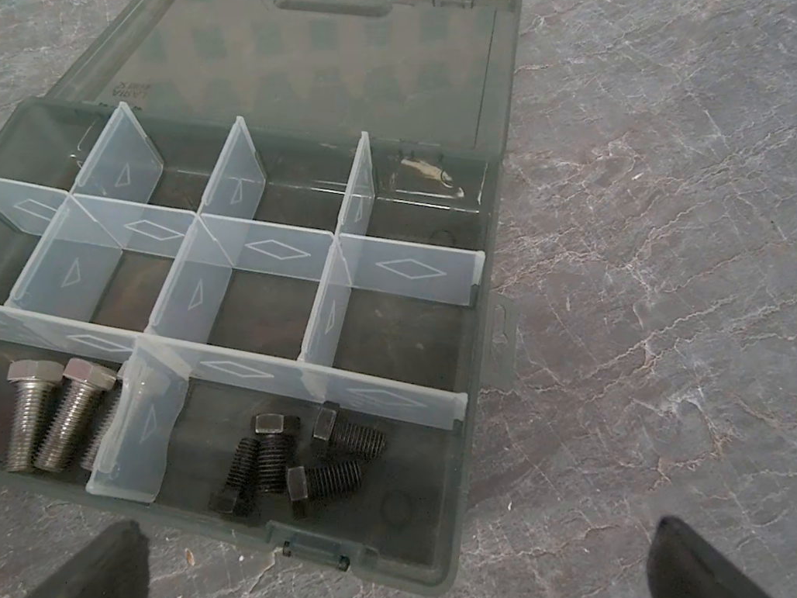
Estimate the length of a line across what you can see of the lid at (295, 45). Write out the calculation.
Actual size ~ 31.1 cm
Opposite edges: (109, 28), (512, 65)
Size in pixels = sqrt((512 - 109)**2 + (65 - 28)**2) = 405 px
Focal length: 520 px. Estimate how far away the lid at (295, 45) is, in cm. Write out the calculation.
Depth = focal length * actual size / size in pixels = 520 * 31.1 / 405 = 39.9 cm
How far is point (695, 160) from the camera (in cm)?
33.5
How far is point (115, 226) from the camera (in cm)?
29.2
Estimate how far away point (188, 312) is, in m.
0.265
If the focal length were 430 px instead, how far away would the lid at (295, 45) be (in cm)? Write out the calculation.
Depth = focal length * actual size / size in pixels = 430 * 31.1 / 405 = 33.0 cm
